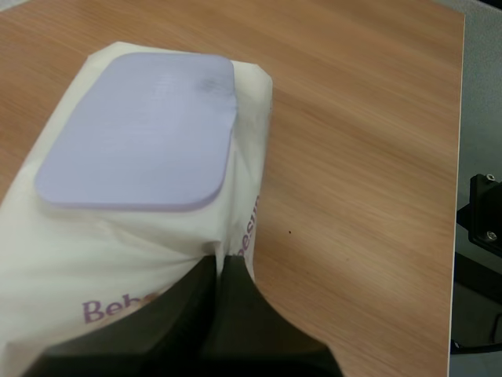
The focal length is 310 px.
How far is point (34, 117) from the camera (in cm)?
22.3
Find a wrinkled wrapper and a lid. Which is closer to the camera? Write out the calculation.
Wrinkled wrapper: pixel (55, 260), depth ~ 10.7 cm
Lid: pixel (142, 129), depth ~ 13.0 cm
Compare the depths: 10.7 < 13.0
Closer to the camera: wrinkled wrapper
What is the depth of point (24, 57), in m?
0.254
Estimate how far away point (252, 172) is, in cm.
14.9
